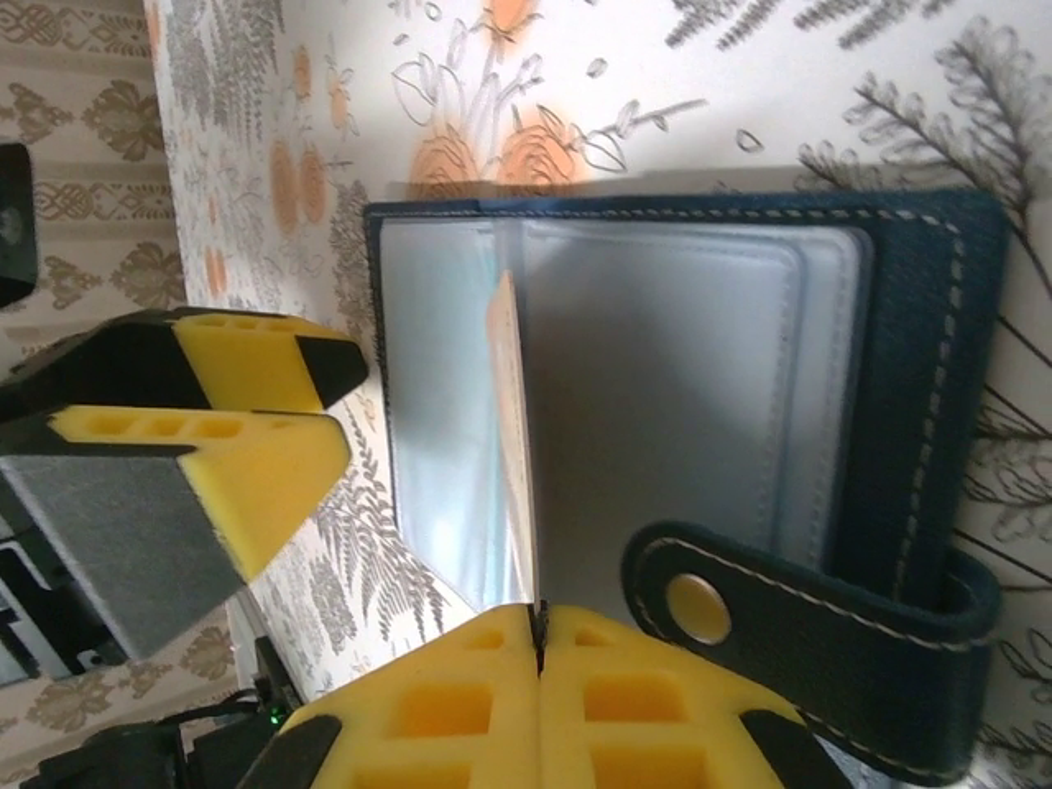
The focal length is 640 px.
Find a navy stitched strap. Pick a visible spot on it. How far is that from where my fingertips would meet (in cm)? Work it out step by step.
Where the fingertips would meet: pixel (539, 638), depth ≈ 9.3 cm
Navy stitched strap: pixel (885, 674), depth ≈ 6.9 cm
Forward = object depth − fingertip depth = 6.9 − 9.3 = -2.4 cm
Right of the fingertips ≈ 3.7 cm
Down from the fingertips ≈ -0.5 cm
Straight-line distance = √(forward² + right² + down²) = √((-2.4)² + 3.7² + (-0.5)²) = 4.4 cm
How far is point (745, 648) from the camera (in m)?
0.081
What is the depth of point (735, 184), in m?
0.093
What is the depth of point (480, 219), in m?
0.135
